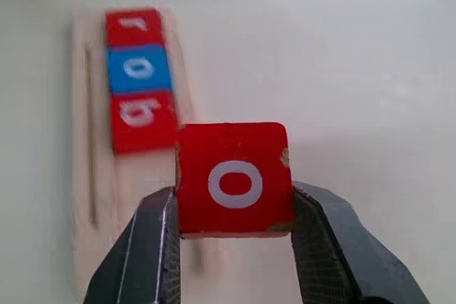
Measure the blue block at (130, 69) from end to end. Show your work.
True size ≈ 3.1 cm
Edge pixels: (108, 71), (168, 66)
Size in pixels = √((168 - 108)² + (71 - 66)²) = 60 px
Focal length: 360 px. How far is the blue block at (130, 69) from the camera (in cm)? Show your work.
Distance = focal length · true size / size in pixels = 360 · 3.1 / 60 = 18.6 cm
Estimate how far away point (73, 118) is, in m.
0.184
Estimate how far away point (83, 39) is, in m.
0.208
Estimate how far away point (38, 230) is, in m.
0.157
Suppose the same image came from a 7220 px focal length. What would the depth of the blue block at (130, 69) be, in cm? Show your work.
Distance = focal length · true size / size in pixels = 7220 · 3.1 / 60 = 373.0 cm
